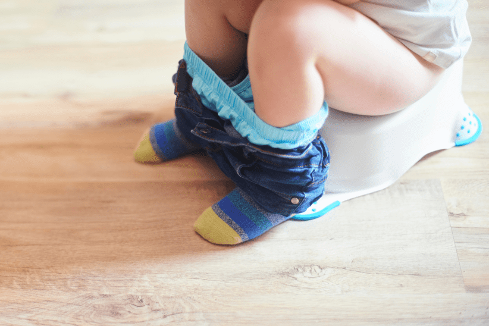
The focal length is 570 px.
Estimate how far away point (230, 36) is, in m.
0.689
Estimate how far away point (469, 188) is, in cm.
76.2
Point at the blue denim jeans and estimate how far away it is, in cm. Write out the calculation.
Location: (252, 160)
Edges: (176, 104), (319, 198)
Size in the image = sqrt((319 - 176)^2 + (198 - 104)^2) = 171 px
Physical size: about 21.2 cm
Depth = focal length * physical size / size in the image = 570 * 21.2 / 171 = 70.7 cm
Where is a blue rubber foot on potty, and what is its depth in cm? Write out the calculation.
Location: (317, 209)
Edges: (292, 218), (339, 200)
Size in the image = sqrt((339 - 292)^2 + (218 - 200)^2) = 50 px
Physical size: about 6.6 cm
Depth = focal length * physical size / size in the image = 570 * 6.6 / 50 = 75.2 cm
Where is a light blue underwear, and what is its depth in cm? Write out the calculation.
Location: (244, 111)
Edges: (183, 58), (309, 142)
Size in the image = sqrt((309 - 183)^2 + (142 - 58)^2) = 151 px
Physical size: about 18.0 cm
Depth = focal length * physical size / size in the image = 570 * 18.0 / 151 = 67.9 cm
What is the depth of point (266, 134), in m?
0.648
